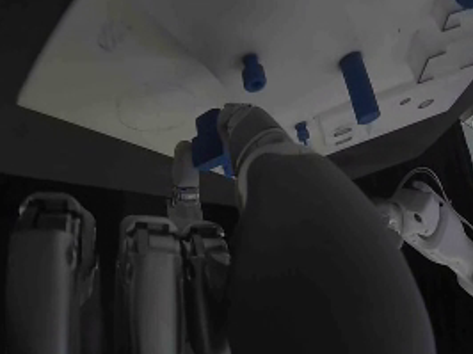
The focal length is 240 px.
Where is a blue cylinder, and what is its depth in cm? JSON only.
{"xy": [363, 102], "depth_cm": 13.3}
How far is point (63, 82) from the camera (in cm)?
12.2
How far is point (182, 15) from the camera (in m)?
0.09
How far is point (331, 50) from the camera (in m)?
0.13
